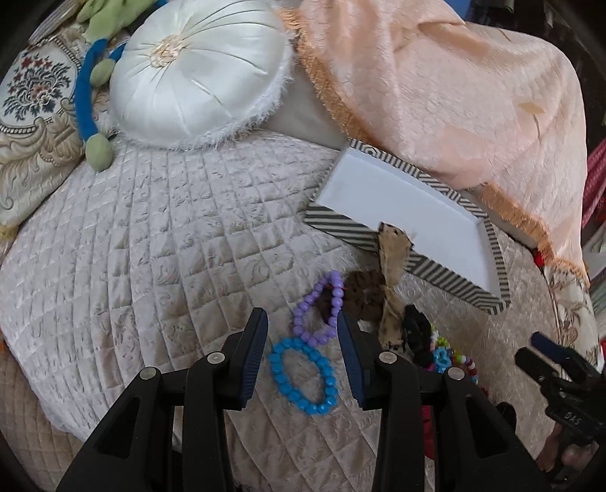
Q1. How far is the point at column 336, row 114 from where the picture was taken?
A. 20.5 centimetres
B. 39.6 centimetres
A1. B.

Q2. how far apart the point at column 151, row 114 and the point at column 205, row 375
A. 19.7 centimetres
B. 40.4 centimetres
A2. B.

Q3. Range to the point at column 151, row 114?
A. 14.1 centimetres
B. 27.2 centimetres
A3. B.

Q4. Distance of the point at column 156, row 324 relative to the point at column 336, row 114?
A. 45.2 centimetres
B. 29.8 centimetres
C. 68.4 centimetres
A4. A.

